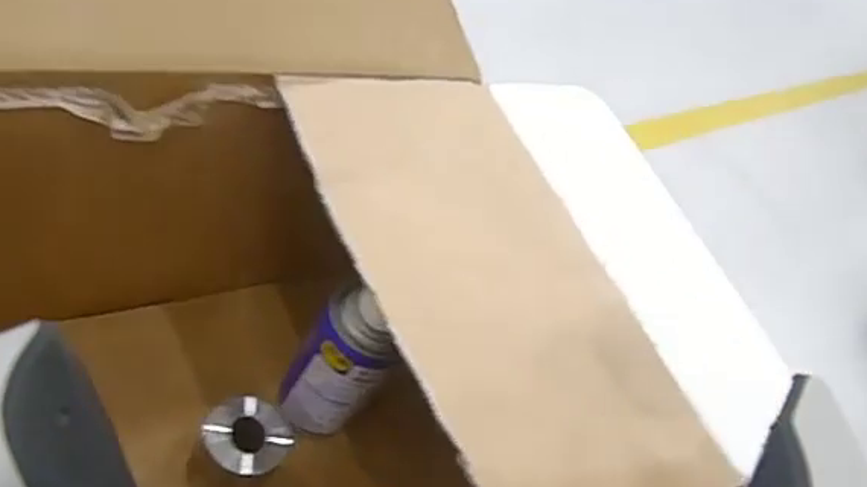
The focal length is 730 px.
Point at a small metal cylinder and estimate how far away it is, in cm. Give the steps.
Location: (245, 442)
Edges: (203, 424), (265, 477)
Span in the image = √((265 - 203)² + (477 - 424)²) = 82 px
Actual span ≈ 3.7 cm
Distance from the camera = focal length · actual span / span in the image = 730 · 3.7 / 82 = 32.9 cm
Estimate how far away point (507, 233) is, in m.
0.332
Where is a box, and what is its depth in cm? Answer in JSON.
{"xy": [123, 78], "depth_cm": 26.5}
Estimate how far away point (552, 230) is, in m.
0.347
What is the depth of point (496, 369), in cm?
29.1
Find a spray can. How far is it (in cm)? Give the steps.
Location: (346, 358)
Edges: (305, 340), (377, 388)
Span in the image = √((377 - 305)² + (388 - 340)²) = 87 px
Actual span ≈ 4.2 cm
Distance from the camera = focal length · actual span / span in the image = 730 · 4.2 / 87 = 35.2 cm
